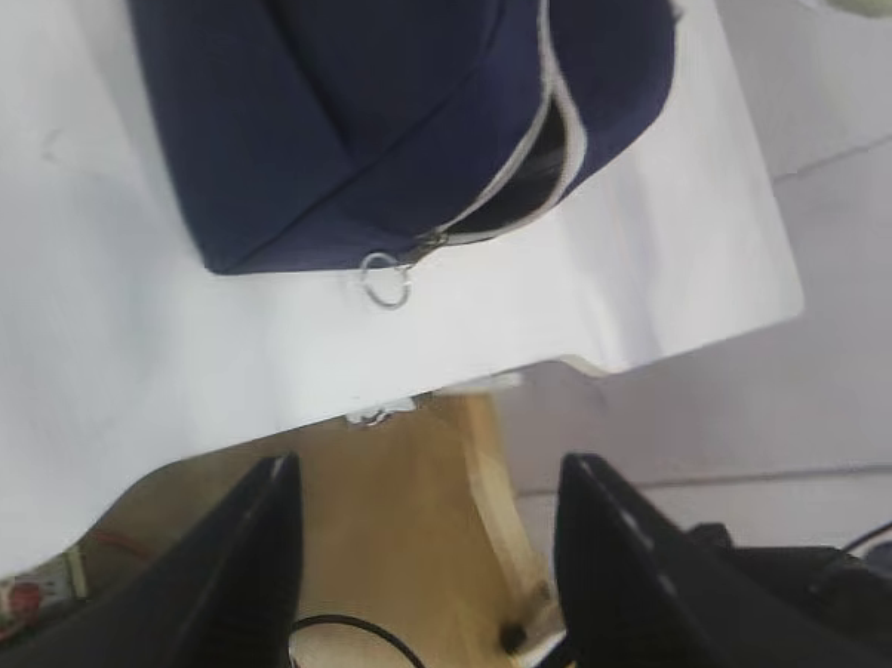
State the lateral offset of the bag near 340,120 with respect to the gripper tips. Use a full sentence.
Measured sideways from the fingers, the position of the bag near 340,120 is 3.7 cm left.
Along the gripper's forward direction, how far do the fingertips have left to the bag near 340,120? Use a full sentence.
Only counting the approach direction, the bag near 340,120 is forward of the fingertip plane by 21.6 cm.
